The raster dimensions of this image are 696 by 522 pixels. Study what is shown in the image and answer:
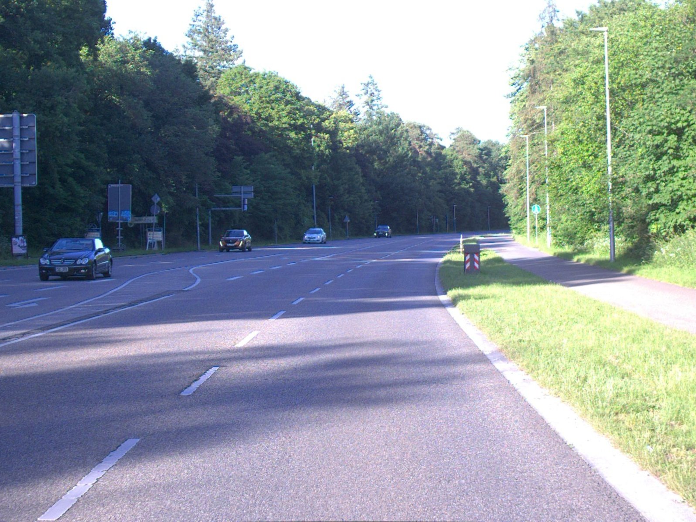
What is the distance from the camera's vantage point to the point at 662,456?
33.3 feet

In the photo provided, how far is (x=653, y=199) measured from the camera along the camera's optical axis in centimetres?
4922

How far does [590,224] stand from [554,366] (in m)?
53.5

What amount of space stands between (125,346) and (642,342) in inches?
280

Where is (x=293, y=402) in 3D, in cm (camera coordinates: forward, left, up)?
(1365, 50, -129)

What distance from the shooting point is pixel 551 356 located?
18.3 m

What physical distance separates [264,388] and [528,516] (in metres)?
6.82

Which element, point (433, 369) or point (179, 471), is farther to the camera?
point (433, 369)

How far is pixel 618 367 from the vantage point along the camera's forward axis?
17.3 meters

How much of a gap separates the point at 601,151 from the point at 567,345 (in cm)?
3641

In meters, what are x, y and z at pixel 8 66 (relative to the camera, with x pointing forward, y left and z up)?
(75.57, 17.21, 9.80)

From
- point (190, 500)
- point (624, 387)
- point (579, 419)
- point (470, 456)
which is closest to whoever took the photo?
point (190, 500)

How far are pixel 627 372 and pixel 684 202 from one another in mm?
31262

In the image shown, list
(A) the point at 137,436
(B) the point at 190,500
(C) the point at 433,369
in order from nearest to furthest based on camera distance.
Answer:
1. (B) the point at 190,500
2. (A) the point at 137,436
3. (C) the point at 433,369

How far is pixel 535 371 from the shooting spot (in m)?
16.7

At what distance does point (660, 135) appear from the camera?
46.7 metres

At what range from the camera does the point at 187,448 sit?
35.4 ft

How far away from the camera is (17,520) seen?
8.07 metres

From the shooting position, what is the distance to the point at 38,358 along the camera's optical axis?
1820cm

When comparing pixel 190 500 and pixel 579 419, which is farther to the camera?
pixel 579 419

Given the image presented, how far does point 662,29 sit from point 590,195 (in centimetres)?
1559

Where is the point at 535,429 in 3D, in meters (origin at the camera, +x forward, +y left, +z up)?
(12.05, -1.52, -1.35)

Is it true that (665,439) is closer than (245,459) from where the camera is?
No
